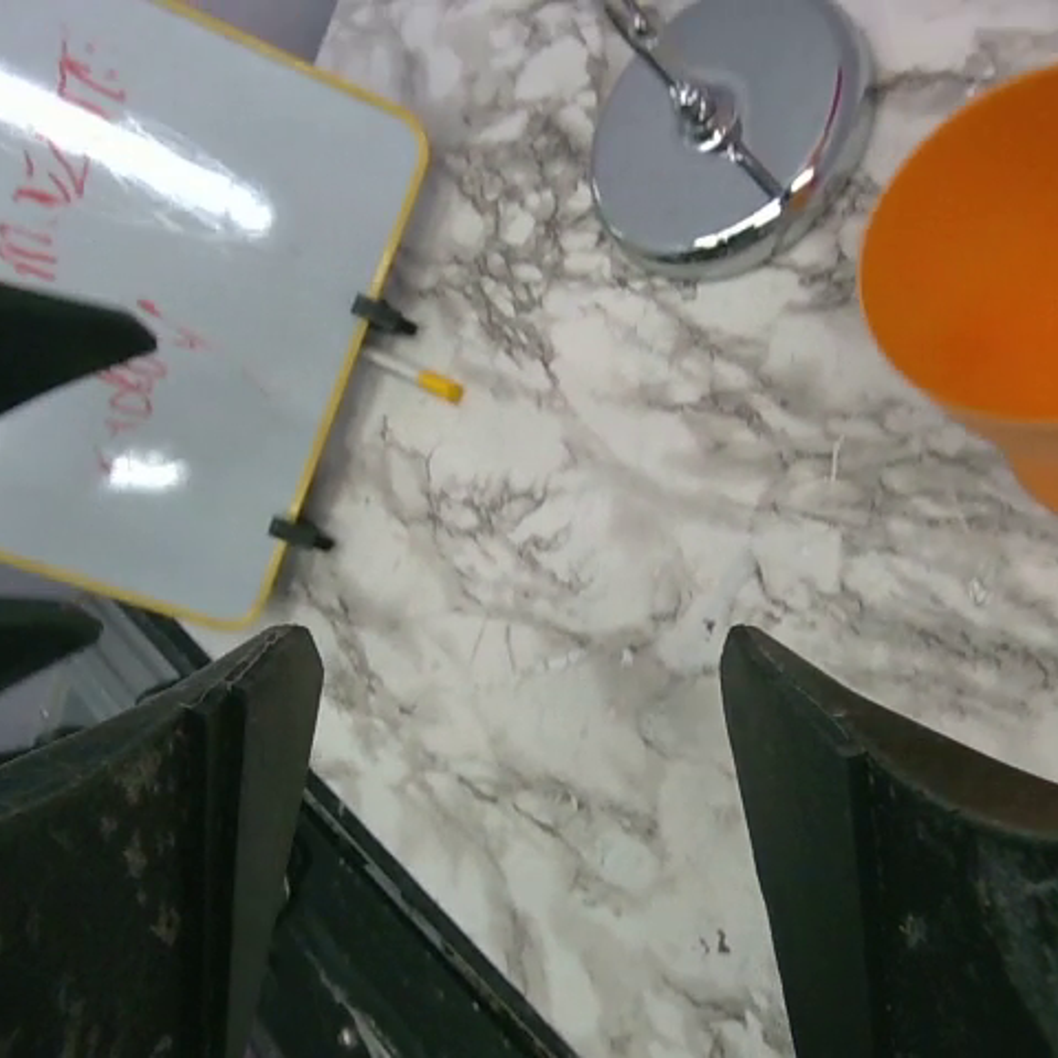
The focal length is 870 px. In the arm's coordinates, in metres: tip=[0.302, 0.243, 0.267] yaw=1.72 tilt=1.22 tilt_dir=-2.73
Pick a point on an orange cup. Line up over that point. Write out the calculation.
Orange cup: pixel (1054, 258)
Spot straight below the gripper: (910, 713)
Offset right in the image ≈ 0.083 m
Offset up in the image ≈ 0.113 m
Image right, in the arm's axes = (cos(yaw), sin(yaw)) = (cos(1.72), sin(1.72)) = (-0.149, 0.989)
Image up, in the arm's axes = (-sin(yaw), cos(yaw)) = (-0.989, -0.149)
Move = offset right × image right + offset up × image up = 0.083 × (-0.149, 0.989) + 0.113 × (-0.989, -0.149) = (-0.124, 0.065) m
Target = tip + move = (0.302, 0.243) + (-0.124, 0.065) = (0.178, 0.308) m
Length of the move = √((-0.124)² + 0.065²) = 0.140 m
Lined up to begin with (within 0.02 m)? 0.140 ≥ 0.02, so no
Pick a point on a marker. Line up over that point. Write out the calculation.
Marker: pixel (437, 384)
Spot straight below the gripper: (910, 713)
Offset right in the image ≈ -0.246 m
Offset up in the image ≈ 0.208 m
Image right, in the arm's axes = (cos(yaw), sin(yaw)) = (cos(1.72), sin(1.72)) = (-0.149, 0.989)
Image up, in the arm's axes = (-sin(yaw), cos(yaw)) = (-0.989, -0.149)
Move = offset right × image right + offset up × image up = -0.246 × (-0.149, 0.989) + 0.208 × (-0.989, -0.149) = (-0.169, -0.274) m
Target = tip + move = (0.302, 0.243) + (-0.169, -0.274) = (0.133, -0.031) m
Length of the move = √((-0.169)² + (-0.274)²) = 0.322 m
Lined up to begin with (within 0.02 m)? 0.322 ≥ 0.02, so no
